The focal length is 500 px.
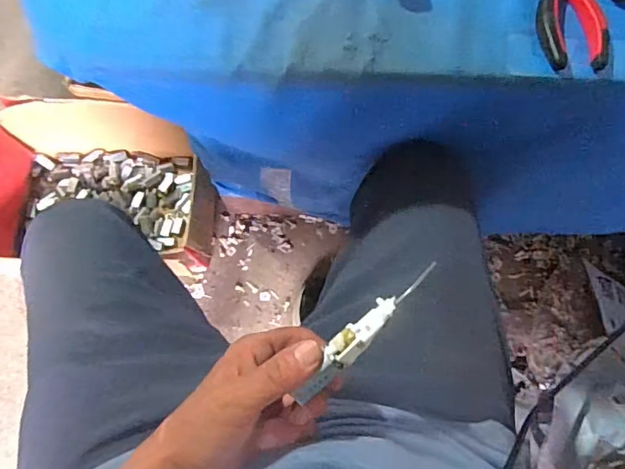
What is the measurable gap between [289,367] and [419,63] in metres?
0.274

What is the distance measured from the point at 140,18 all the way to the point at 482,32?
301mm

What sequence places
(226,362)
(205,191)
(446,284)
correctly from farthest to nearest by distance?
1. (205,191)
2. (446,284)
3. (226,362)

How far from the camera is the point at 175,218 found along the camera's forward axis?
3.367 ft

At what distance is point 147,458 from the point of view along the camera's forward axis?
31.7cm

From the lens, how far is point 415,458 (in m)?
0.350

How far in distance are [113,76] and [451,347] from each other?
38.8 cm

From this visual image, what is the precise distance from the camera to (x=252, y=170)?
721 millimetres

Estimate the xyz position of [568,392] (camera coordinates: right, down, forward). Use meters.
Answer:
(0.418, 0.255, 0.824)

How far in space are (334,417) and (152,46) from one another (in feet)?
1.105

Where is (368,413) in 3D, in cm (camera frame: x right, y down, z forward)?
(4.2, 13.0, 37.9)

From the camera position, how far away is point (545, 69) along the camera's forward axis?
0.412 metres

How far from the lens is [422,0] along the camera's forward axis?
0.429 meters

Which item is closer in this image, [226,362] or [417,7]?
[226,362]

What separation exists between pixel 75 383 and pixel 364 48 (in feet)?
1.220

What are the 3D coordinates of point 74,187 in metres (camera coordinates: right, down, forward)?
(-0.477, -0.097, 1.019)

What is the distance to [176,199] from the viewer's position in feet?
3.397

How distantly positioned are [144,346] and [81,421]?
7.3 centimetres

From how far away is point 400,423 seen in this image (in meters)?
0.379

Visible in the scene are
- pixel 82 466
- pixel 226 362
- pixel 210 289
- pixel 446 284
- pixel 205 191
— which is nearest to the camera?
pixel 226 362

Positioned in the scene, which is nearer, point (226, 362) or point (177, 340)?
point (226, 362)

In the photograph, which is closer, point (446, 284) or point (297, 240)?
point (446, 284)

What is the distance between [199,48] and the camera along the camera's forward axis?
16.62 inches
